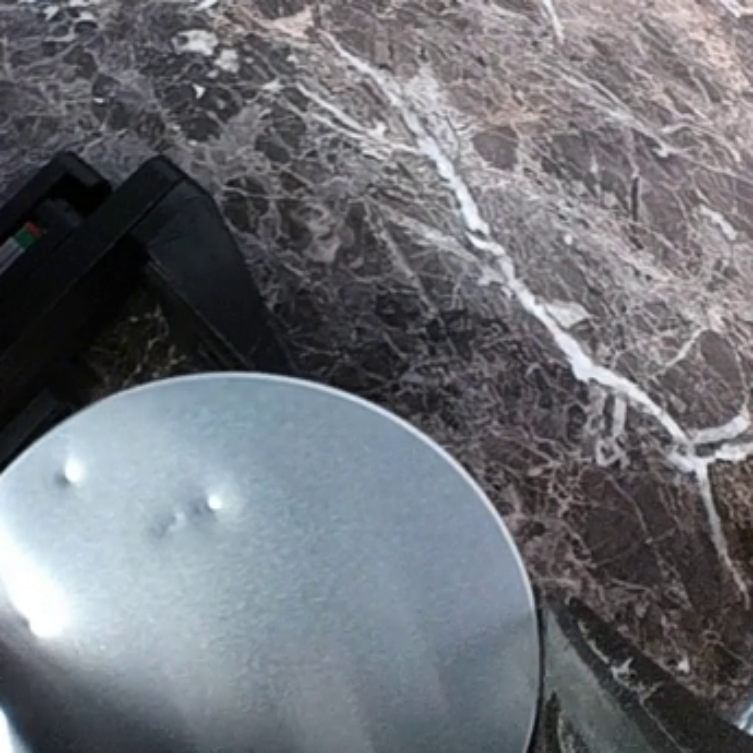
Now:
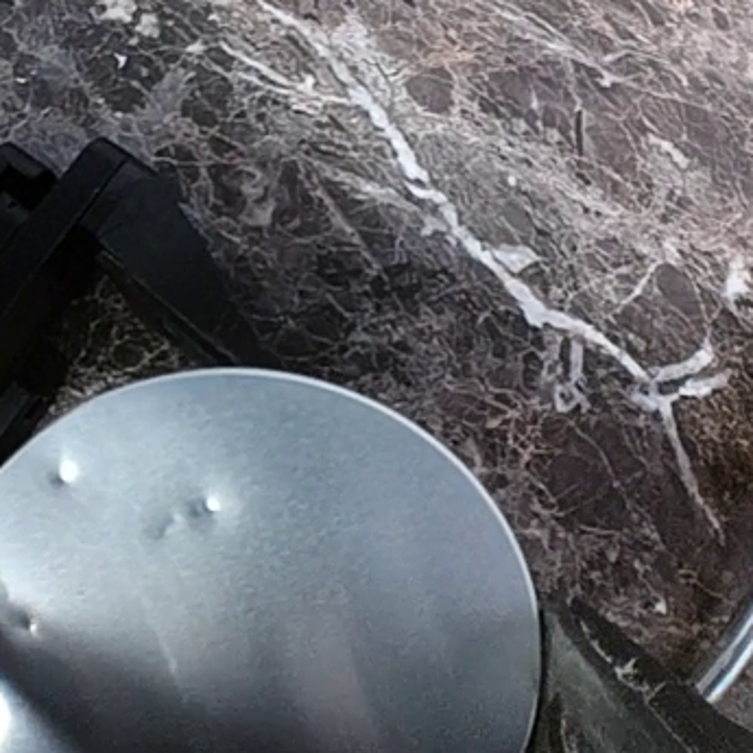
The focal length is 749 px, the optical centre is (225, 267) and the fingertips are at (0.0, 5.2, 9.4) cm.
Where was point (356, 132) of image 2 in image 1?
[423, 180]
